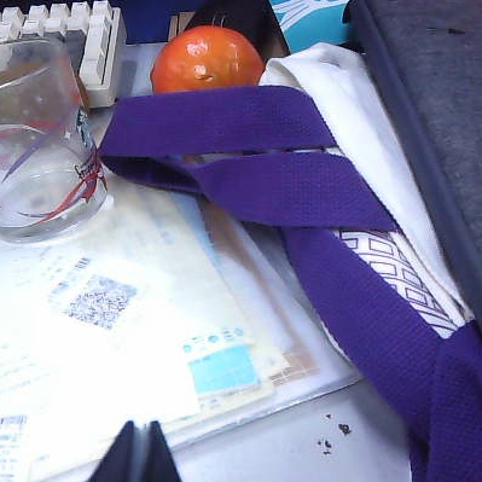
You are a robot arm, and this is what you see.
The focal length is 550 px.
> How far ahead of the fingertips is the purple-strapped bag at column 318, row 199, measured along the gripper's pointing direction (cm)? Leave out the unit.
14.6
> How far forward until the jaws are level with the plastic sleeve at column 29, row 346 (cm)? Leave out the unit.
11.8
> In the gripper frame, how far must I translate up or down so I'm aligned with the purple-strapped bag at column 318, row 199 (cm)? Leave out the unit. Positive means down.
4.0
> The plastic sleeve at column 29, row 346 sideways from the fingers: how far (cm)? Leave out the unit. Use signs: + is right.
-6.8
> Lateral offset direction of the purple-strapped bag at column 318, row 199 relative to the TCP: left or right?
right
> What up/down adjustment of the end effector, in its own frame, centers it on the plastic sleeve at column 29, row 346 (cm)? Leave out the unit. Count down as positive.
10.3
